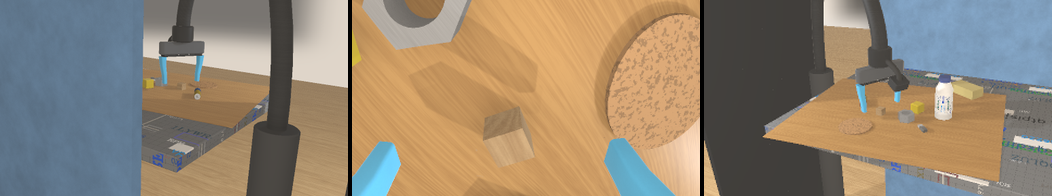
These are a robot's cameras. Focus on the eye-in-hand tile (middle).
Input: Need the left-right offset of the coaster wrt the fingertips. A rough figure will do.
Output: Right: 0.09 m
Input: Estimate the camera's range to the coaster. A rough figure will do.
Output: About 0.11 m
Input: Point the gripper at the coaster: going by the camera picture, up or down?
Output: Up
